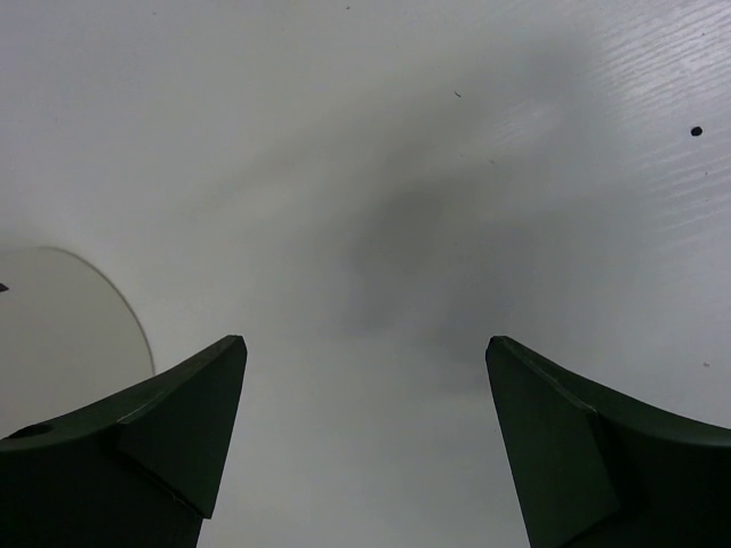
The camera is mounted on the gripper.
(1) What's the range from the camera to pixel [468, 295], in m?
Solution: approx. 0.221 metres
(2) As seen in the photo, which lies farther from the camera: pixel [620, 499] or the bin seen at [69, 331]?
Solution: the bin seen at [69, 331]
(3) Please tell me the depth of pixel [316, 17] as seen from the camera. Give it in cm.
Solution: approx. 20.2 centimetres
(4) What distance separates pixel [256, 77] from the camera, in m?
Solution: approx. 0.223 metres
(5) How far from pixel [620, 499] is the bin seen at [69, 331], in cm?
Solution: approx. 31.8 centimetres
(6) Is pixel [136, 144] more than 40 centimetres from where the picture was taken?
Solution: nope
